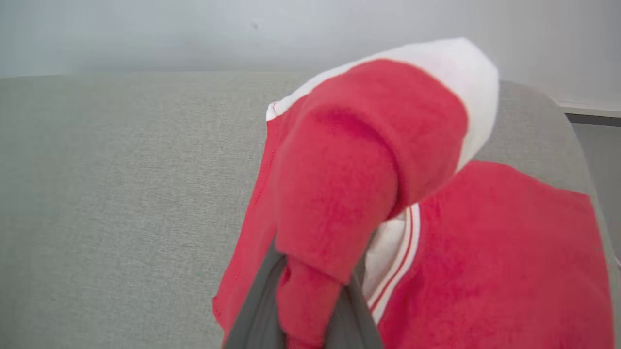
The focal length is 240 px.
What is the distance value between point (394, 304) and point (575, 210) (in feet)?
0.533

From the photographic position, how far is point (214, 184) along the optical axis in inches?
9.27

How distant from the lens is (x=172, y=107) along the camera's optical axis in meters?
0.284

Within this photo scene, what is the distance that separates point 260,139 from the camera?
25.1 centimetres

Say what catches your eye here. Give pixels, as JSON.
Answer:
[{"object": "garment", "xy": [340, 194]}]

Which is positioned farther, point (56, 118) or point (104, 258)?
point (56, 118)

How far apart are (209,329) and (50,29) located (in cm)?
82.1

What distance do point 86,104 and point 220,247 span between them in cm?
28.7

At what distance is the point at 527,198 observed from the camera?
18.6cm

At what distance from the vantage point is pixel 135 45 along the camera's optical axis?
572 millimetres

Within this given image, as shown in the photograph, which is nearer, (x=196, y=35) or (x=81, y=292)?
(x=81, y=292)

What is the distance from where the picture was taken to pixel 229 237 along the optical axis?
215 mm

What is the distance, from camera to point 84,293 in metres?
0.213

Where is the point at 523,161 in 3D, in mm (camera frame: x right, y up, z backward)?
(206, 12, -225)

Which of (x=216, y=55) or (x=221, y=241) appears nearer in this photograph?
(x=221, y=241)

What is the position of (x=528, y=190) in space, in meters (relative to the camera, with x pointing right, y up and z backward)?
(0.178, -0.014, -0.189)

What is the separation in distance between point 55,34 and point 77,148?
0.566 meters

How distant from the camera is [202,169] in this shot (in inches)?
9.57
